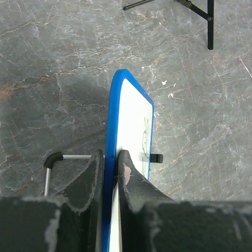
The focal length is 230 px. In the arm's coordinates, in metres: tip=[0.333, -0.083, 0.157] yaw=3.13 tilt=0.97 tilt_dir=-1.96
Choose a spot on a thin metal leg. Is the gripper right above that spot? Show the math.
Thin metal leg: pixel (47, 181)
Going straight down, the gripper lands at: (55, 141)
Error right in the image ≈ -0.010 m
Error up in the image ≈ -0.047 m
Image right, in the arm's axes = (cos(yaw), sin(yaw)) = (cos(3.13), sin(3.13)) = (-1.000, 0.012)
Image up, in the arm's axes = (-sin(yaw), cos(yaw)) = (-0.012, -1.000)
Move = error right * image right + error up * image up = -0.010 * (-1.000, 0.012) + (-0.047) * (-0.012, -1.000) = (0.011, 0.047) m
Target = tip + move = (0.333, -0.083) + (0.011, 0.047) = (0.344, -0.036) m
Distance to move = sqrt(0.011^2 + 0.047^2) = 0.048 m
Lined up (within 0.02 m)? 0.048 >= 0.02, so no
